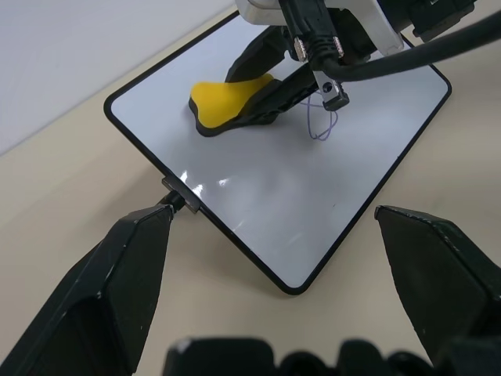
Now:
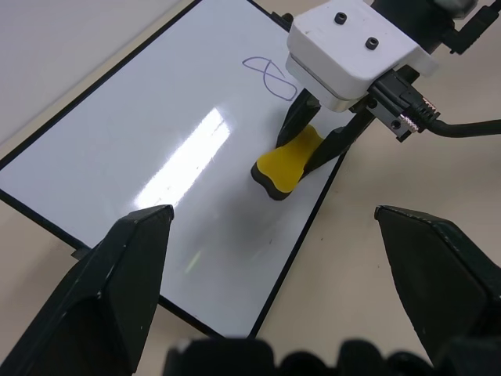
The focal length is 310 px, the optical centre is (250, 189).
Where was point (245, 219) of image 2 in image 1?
[312, 180]
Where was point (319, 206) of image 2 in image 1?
[383, 182]
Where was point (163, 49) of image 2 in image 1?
hidden
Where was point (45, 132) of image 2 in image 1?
[151, 76]
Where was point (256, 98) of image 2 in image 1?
hidden
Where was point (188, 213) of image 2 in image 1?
[262, 165]
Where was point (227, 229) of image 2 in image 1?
[295, 186]
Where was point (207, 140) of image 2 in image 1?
hidden
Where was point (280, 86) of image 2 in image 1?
hidden
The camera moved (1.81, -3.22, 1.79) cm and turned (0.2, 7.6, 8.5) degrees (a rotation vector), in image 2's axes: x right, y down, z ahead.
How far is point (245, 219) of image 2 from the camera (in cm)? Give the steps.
Match in image 1: (312, 180)
Lens distortion: small
Corrected for the turn = (312, 180) rotated by (-0.2, -7.6, -8.5) degrees = (268, 175)
Shift in y = 175 − 219 = -44 px
Pixels from centre = 175 − 189 = -14 px
Depth = (focal length × move down − pixels from centre × move ahead) ÷ shift = (310 × (-3.22) − (-14) × 1.79) ÷ (-44) = (-998.2 − (-25.06)) ÷ (-44) = -973.14 ÷ (-44) = 22.1 cm
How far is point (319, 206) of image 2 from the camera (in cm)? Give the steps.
Match in image 1: (383, 182)
Lens distortion: small
Corrected for the turn = (383, 182) rotated by (-0.2, -7.6, -8.5) degrees = (335, 168)
Shift in y = 168 − 206 = -38 px
Pixels from centre = 168 − 189 = -21 px
Depth = (focal length × move down − pixels from centre × move ahead) ÷ shift = (310 × (-3.22) − (-21) × 1.79) ÷ (-38) = (-998.2 − (-37.59)) ÷ (-38) = -960.61 ÷ (-38) = 25.3 cm
